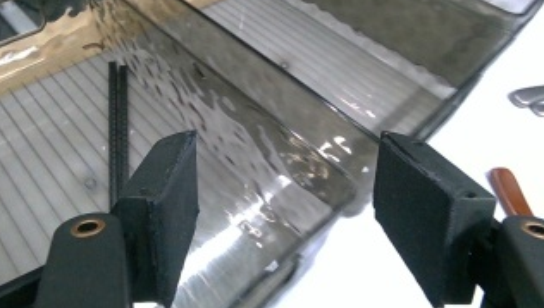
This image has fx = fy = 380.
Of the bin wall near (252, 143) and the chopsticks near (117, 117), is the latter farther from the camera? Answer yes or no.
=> Yes.
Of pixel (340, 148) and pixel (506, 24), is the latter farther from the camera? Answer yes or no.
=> Yes.
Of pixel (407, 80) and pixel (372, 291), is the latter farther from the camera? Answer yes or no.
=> No.
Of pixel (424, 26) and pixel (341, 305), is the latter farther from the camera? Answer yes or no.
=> No.
